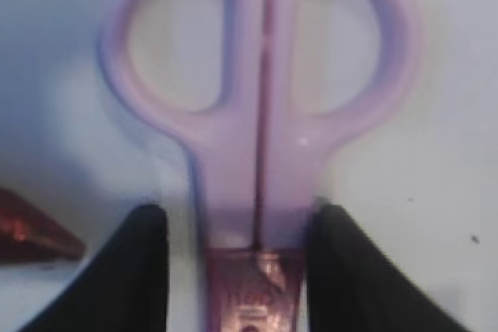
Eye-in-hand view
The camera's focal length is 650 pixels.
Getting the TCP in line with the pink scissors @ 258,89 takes 0.3 cm to the right and 3.5 cm up.
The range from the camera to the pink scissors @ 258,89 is 10.3 cm.
